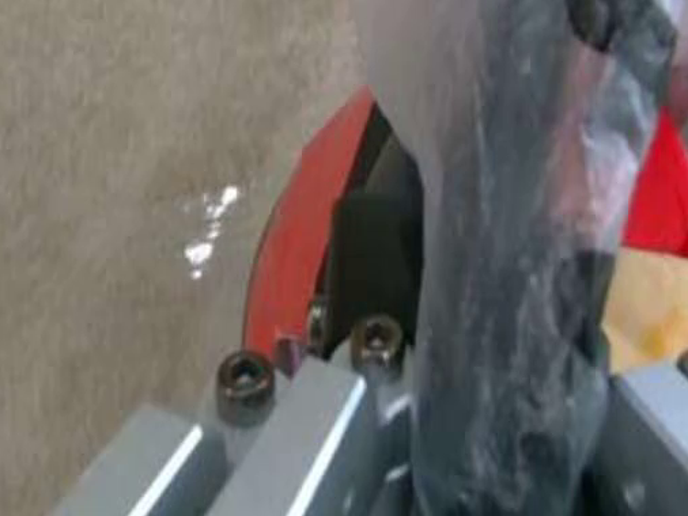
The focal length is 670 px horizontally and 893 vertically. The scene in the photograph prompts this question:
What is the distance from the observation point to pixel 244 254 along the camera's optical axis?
0.475 meters

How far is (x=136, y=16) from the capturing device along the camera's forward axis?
47.5 cm

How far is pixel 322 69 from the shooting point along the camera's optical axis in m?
0.506

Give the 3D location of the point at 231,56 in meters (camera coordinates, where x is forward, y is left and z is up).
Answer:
(0.489, 0.083, 0.113)

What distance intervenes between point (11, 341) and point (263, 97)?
0.681 ft

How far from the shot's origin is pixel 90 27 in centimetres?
46.6

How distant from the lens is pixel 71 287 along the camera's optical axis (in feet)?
1.458

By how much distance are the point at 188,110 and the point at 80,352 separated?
143 mm

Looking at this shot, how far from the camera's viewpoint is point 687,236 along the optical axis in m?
0.186

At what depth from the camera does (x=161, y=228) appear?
1.517 ft

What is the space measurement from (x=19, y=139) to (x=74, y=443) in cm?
15.5

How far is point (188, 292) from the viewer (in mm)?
463

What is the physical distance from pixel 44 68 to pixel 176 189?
0.356 ft

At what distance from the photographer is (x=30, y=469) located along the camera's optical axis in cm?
42.7

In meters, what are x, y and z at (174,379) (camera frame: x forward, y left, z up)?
(0.454, 0.113, -0.060)

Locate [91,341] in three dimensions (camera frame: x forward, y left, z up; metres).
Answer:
(0.444, 0.164, -0.040)
